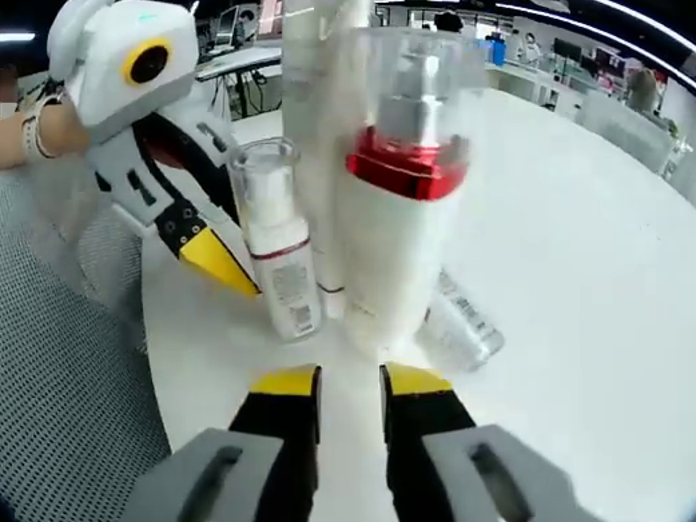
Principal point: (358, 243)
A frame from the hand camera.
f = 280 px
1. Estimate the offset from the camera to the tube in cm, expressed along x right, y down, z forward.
(-1.4, -6.3, 8.9)
